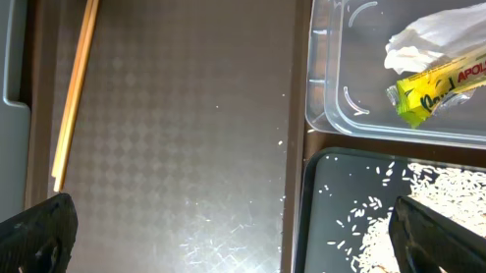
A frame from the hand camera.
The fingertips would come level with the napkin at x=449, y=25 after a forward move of 18.6 cm.
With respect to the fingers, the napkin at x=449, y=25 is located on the right.
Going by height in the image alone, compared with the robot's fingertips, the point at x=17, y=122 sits higher.
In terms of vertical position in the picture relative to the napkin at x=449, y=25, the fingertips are further down.
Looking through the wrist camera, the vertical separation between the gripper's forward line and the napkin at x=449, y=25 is 2.6 cm up.
